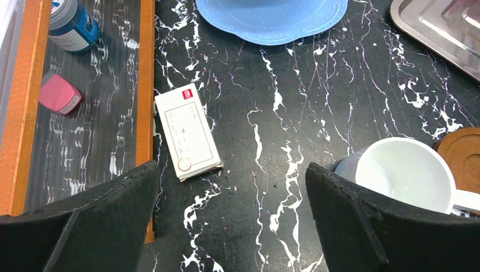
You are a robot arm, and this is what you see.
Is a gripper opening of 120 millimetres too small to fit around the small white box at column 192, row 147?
no

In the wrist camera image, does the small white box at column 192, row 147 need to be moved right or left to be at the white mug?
right

